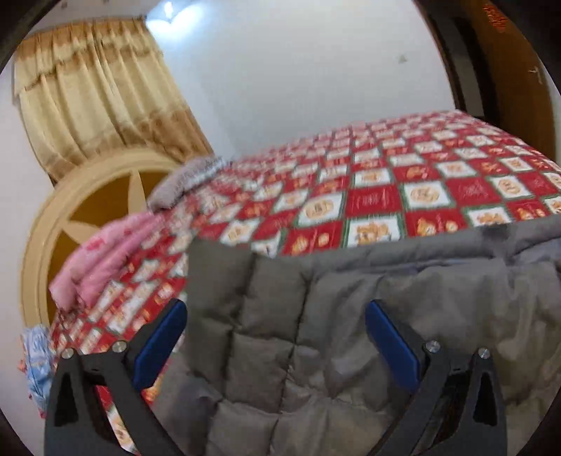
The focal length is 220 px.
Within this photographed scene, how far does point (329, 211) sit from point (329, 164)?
294 millimetres

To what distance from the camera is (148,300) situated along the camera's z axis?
378mm

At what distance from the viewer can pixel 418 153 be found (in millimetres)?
427

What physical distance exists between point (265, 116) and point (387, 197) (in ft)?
6.847

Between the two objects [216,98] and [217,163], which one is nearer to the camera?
[217,163]

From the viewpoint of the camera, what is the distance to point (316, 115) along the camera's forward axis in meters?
1.842

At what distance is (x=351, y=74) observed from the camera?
146.9 cm

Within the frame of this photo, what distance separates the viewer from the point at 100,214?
3.210 ft

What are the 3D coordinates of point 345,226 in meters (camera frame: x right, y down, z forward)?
(0.109, -0.019, 0.316)

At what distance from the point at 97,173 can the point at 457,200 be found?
1587 mm

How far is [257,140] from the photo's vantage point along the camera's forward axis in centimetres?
219.9

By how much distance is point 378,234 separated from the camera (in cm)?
27.1

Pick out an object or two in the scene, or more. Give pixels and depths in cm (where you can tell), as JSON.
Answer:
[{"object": "blue patterned cloth", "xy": [35, 357]}, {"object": "striped pillow", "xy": [185, 179], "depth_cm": 123.0}, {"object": "round cream headboard", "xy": [87, 196]}, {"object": "grey quilted puffer jacket", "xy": [315, 315]}]

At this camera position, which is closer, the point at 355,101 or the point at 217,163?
the point at 217,163

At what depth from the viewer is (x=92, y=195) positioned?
92.4 cm

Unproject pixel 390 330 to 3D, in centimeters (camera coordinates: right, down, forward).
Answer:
(4.9, 3.9, 7.6)

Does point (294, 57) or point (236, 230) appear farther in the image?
point (294, 57)

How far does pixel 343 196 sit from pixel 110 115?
1642mm
